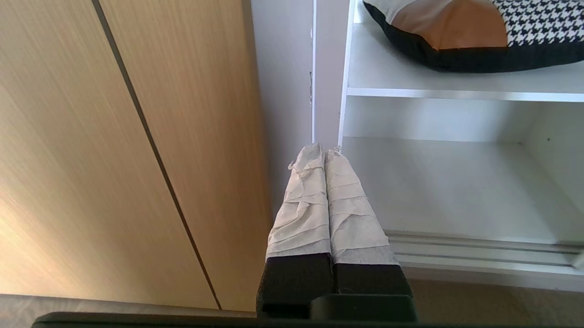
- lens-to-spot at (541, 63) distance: 63.2 cm
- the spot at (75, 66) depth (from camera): 37.4 cm
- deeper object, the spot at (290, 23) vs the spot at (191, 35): The spot at (290, 23)
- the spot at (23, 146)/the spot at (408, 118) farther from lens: The spot at (408, 118)
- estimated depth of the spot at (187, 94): 38.7 cm
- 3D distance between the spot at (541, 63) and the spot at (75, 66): 86.1 cm
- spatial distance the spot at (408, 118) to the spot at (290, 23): 79.1 cm
